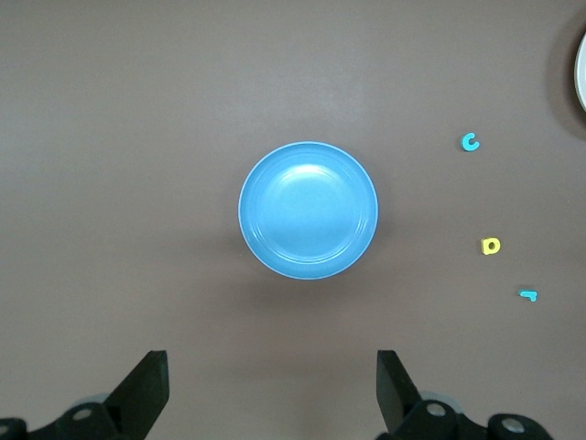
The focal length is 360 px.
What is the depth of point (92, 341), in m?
0.567
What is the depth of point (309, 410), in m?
0.583
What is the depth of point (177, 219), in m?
0.532
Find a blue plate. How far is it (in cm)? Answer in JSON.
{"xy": [308, 206], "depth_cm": 52.2}
